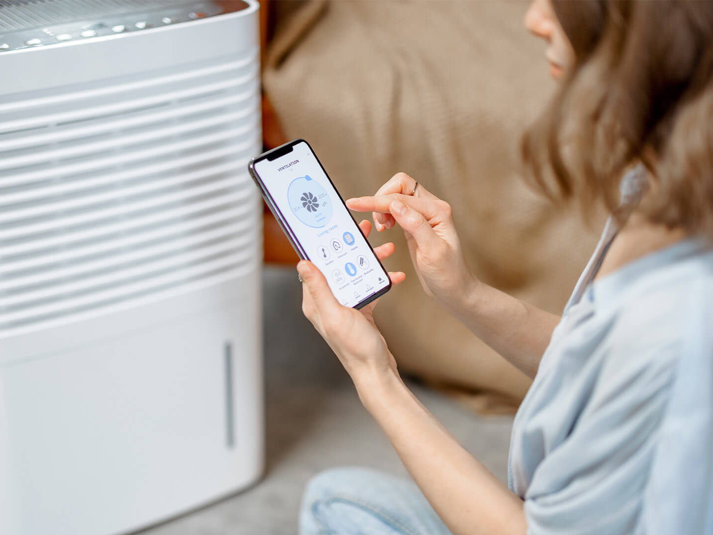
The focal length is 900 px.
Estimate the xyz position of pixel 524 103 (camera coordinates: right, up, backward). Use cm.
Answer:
(25, 25, -137)

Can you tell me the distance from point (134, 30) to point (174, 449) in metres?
0.58

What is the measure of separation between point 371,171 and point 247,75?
380mm

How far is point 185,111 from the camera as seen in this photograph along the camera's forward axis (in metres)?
0.99

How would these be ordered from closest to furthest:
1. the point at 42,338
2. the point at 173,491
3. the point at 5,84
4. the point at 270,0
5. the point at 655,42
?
the point at 655,42 < the point at 5,84 < the point at 42,338 < the point at 173,491 < the point at 270,0

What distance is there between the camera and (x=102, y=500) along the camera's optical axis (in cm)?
119

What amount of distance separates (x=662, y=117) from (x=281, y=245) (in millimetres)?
1013

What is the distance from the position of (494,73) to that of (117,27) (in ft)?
2.22

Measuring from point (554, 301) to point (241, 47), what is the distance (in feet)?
2.17

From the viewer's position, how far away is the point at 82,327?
104cm

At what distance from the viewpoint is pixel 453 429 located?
1.48 meters

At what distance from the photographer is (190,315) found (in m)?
1.13

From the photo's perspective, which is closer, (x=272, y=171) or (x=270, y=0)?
(x=272, y=171)

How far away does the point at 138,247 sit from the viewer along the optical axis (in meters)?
1.04

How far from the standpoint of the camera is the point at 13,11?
953mm

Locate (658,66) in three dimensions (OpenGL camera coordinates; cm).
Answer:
(18, 12, -54)

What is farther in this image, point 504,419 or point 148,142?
point 504,419

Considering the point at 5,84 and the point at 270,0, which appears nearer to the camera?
the point at 5,84

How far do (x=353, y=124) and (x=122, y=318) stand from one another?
1.58ft

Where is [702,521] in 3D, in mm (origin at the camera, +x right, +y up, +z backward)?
(237, -174, -623)

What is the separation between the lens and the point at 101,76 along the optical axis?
917mm

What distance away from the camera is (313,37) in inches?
57.3

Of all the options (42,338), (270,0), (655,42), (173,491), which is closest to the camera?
(655,42)
